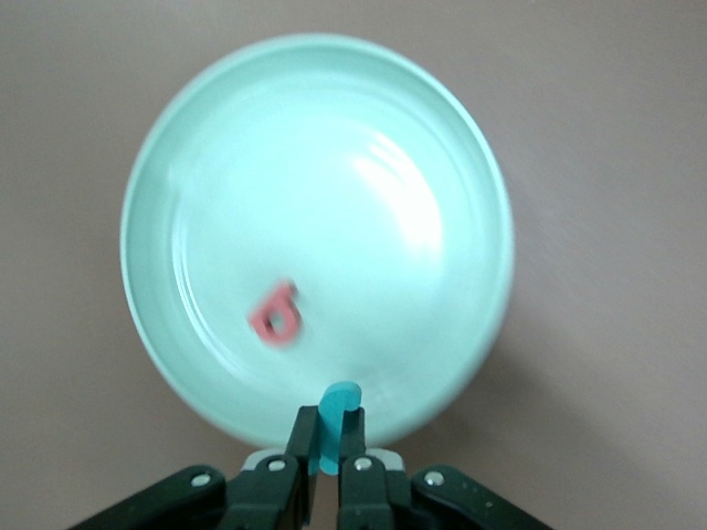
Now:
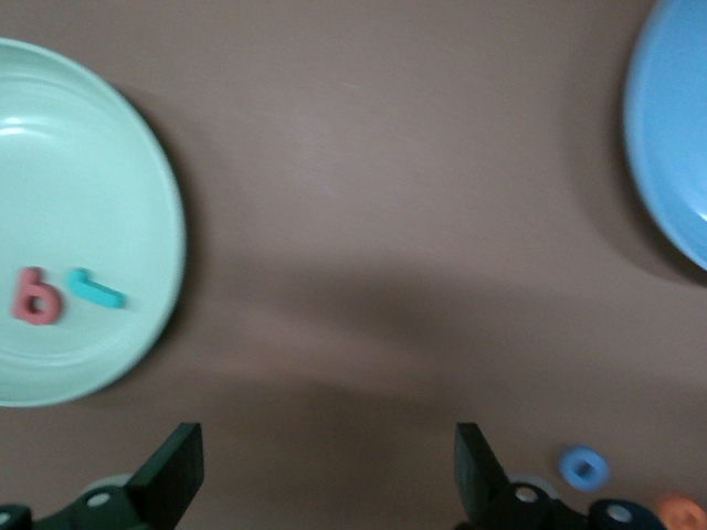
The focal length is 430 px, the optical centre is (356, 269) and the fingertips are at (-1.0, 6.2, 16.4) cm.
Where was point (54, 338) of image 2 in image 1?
[271, 364]
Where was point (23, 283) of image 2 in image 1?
[276, 294]
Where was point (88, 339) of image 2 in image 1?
[298, 381]
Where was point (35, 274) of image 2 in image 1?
[290, 291]
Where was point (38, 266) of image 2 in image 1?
[296, 284]
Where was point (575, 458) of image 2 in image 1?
out of view
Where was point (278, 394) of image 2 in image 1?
out of view
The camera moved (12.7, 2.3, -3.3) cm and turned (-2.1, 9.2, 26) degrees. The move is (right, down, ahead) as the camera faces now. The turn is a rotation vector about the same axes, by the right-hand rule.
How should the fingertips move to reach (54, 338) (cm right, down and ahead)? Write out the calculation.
In image 1: (271, 364)
Lens distortion: small
With the camera's turn undone = (271, 364) rotated by (2.1, -9.2, -26) degrees = (249, 395)
Shift in x = 249 − 54 = 195 px
Pixels from centre = 249 − 356 = -107 px
Depth = (focal length × move right − pixels from centre × move ahead) ÷ shift = (430 × 12.7 − (-107) × (-3.3)) ÷ 195 = (5461 − 353.1) ÷ 195 = 5107.9 ÷ 195 = 26.2 cm
Right of the camera ≈ -18.7 cm
Down from the camera ≈ 4.2 cm
From the fingertips = (right, down, depth) − fingertips = (-18.7, 4.2, 26.2) − (-1.0, 6.2, 16.4) = (-17.7, -2.0, 9.8) cm
If I closed now, would that point be between the fingertips? no
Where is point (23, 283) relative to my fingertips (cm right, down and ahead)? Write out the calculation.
In image 1: (276, 294)
Lens distortion: small
With the camera's turn undone = (276, 294) rotated by (2.1, -9.2, -26) degrees = (221, 329)
Shift in x = 221 − 23 = 198 px
Pixels from centre = 221 − 356 = -135 px
Depth = (focal length × move right − pixels from centre × move ahead) ÷ shift = (430 × 12.7 − (-135) × (-3.3)) ÷ 198 = (5461 − 445.5) ÷ 198 = 5015.5 ÷ 198 = 25.3 cm
Right of the camera ≈ -19.9 cm
Down from the camera ≈ 0.8 cm
From the fingertips = (right, down, depth) − fingertips = (-19.9, 0.8, 25.3) − (-1.0, 6.2, 16.4) = (-18.9, -5.4, 8.9) cm
If I closed now, would that point be between the fingertips? no
